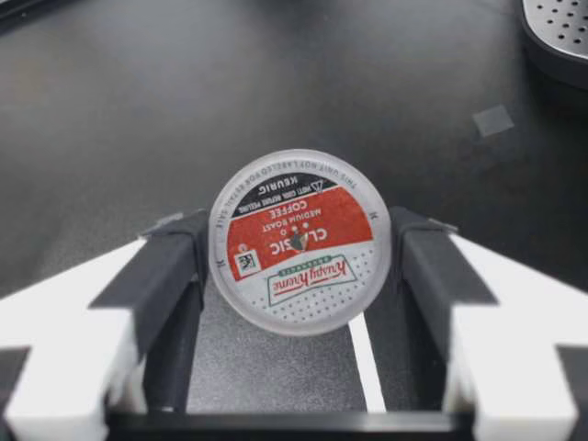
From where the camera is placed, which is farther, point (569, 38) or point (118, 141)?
point (118, 141)

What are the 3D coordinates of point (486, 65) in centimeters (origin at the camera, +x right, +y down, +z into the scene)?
(12.4, -10.4, 37.1)

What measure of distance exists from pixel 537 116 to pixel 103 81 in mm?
343

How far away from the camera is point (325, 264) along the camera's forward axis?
119 millimetres

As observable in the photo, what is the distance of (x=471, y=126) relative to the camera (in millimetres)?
351

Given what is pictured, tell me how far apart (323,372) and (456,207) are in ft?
0.38

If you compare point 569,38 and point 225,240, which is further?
point 569,38

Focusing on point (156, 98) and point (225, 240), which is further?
point (156, 98)

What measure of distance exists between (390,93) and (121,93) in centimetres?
22.3

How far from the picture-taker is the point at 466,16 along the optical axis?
15.70 inches

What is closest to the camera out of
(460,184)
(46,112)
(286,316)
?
(286,316)

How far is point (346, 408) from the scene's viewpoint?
0.29 meters

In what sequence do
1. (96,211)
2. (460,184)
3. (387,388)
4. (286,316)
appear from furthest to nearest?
(96,211) → (460,184) → (387,388) → (286,316)

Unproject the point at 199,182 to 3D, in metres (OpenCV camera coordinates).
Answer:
(-0.062, -0.032, 0.397)

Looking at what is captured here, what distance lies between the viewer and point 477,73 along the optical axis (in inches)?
14.60

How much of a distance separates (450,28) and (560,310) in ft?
1.20

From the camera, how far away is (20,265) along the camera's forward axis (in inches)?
16.20

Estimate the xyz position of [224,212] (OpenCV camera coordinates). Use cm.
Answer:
(-1.4, -0.3, 12.2)

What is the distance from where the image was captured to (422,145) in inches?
13.97

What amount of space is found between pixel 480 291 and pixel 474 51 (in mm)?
343

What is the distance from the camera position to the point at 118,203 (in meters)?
0.41

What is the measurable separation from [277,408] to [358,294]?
197mm

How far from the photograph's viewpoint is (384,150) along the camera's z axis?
36.1 centimetres
